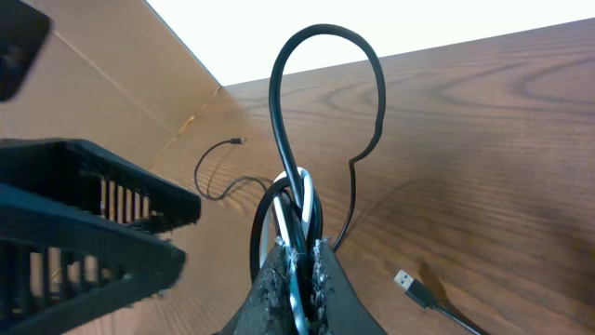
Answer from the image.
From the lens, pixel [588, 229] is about 21.5 centimetres away.
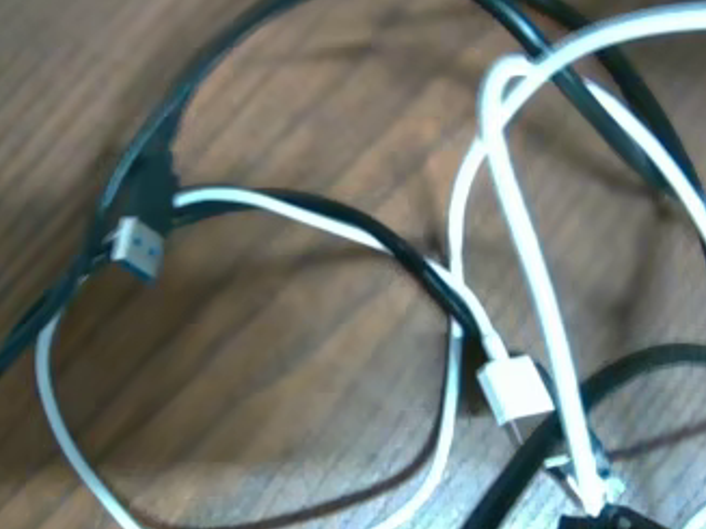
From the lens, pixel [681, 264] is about 20.5 centimetres away.
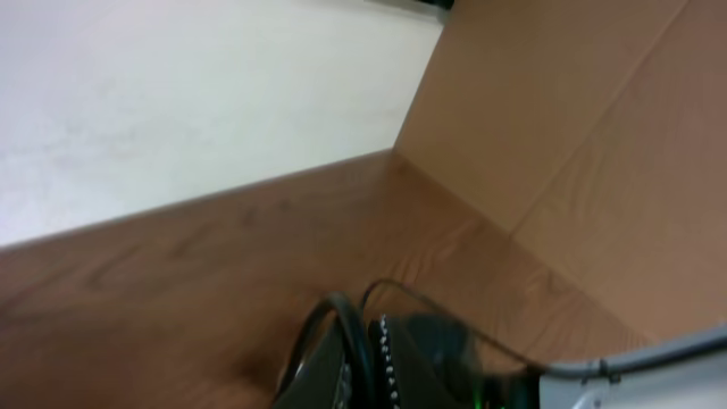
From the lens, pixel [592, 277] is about 83.7 centimetres away.
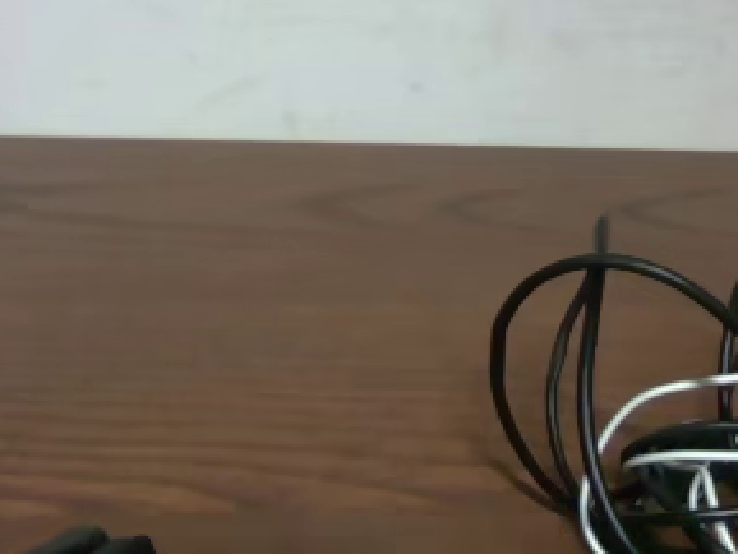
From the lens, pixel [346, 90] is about 59.9 centimetres away.
